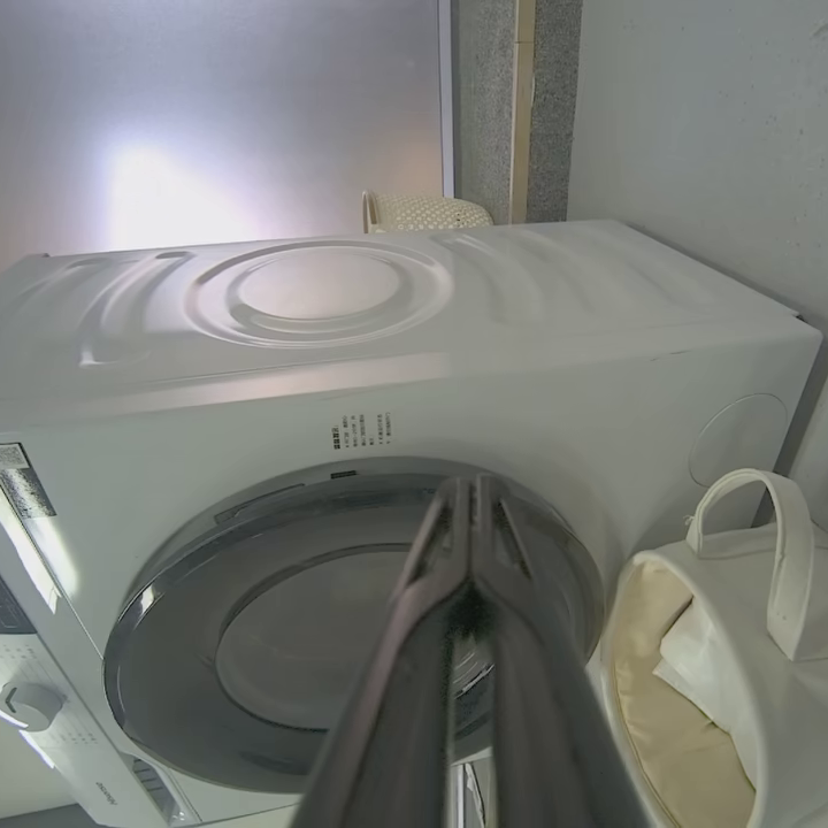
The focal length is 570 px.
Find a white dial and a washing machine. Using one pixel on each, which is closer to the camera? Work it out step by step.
White dial: pixel (30, 703), depth ≈ 49.4 cm
Washing machine: pixel (132, 469), depth ≈ 38.0 cm
Comparison: 38.0 < 49.4
Closer to the camera: washing machine
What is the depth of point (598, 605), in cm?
54.9
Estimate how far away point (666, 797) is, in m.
0.54
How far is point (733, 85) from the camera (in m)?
0.58
